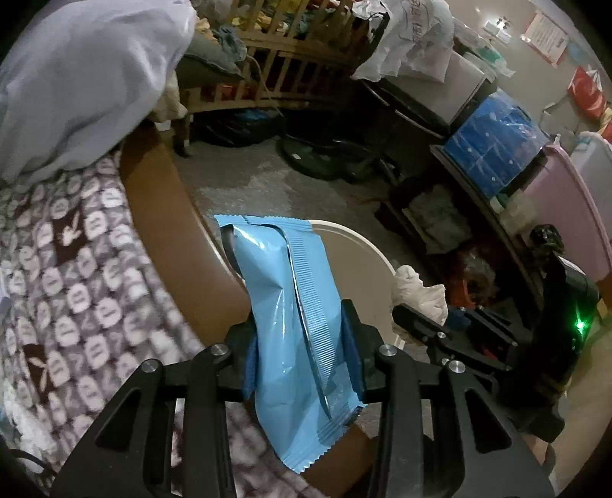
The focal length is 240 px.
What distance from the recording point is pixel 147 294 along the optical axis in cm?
14.7

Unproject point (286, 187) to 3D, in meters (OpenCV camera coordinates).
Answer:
(-0.067, -0.261, 0.958)

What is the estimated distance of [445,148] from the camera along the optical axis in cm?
70.9

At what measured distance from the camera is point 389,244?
996 mm

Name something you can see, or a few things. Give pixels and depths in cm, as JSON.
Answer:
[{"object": "blue wrapper", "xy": [290, 306], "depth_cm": 9.4}, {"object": "white bin", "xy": [355, 241], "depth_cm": 40.8}]

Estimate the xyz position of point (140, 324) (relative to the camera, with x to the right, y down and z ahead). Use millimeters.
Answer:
(-123, 56, 141)

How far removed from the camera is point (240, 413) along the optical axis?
13.3 cm

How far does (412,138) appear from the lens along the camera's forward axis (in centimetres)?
101.5

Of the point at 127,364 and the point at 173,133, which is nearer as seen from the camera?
the point at 127,364

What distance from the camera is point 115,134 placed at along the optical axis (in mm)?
173

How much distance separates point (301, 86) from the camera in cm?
89.7

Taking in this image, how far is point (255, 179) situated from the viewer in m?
0.918

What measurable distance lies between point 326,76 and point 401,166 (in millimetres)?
632

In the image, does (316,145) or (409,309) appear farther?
(316,145)

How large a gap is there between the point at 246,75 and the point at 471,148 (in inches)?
34.84

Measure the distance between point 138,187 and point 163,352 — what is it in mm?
185

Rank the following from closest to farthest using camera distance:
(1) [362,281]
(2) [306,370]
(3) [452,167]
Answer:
(2) [306,370], (1) [362,281], (3) [452,167]

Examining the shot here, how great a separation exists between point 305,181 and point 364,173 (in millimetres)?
350
